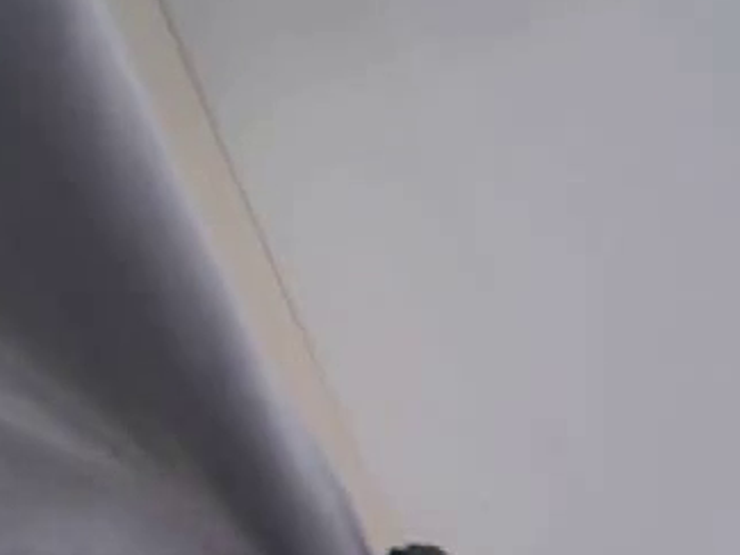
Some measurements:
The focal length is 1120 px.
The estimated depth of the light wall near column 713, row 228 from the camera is 19.2 inches.
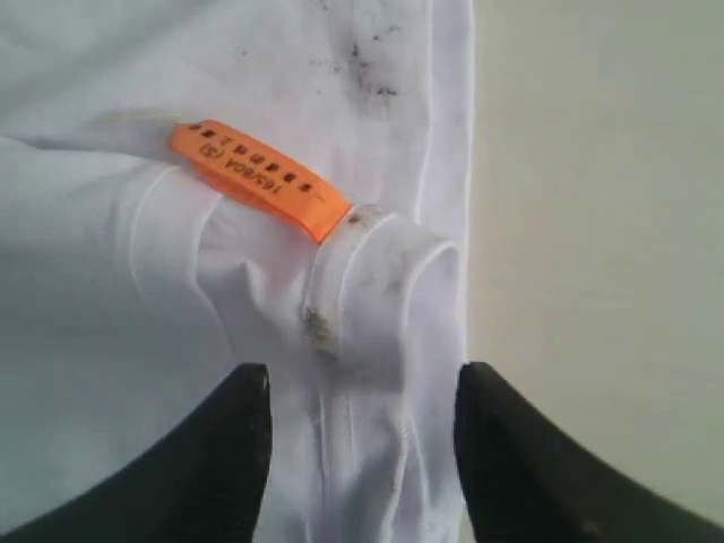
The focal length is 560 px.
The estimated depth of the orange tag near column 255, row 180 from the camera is 5.6 inches.
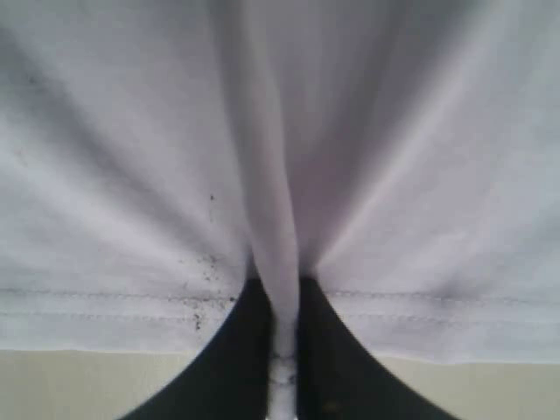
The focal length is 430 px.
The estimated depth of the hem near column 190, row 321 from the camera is 4.7 inches.
